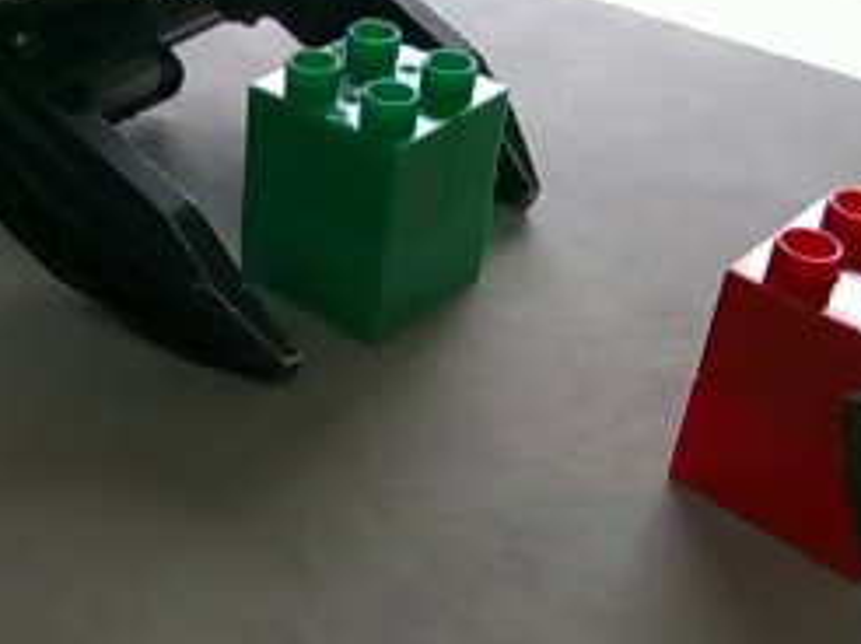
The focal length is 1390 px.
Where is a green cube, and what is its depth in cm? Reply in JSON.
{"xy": [376, 134], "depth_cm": 21.9}
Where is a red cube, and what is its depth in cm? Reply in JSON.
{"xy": [848, 299], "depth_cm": 18.5}
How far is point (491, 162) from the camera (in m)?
0.240
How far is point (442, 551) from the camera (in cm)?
19.0
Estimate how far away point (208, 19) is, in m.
0.282
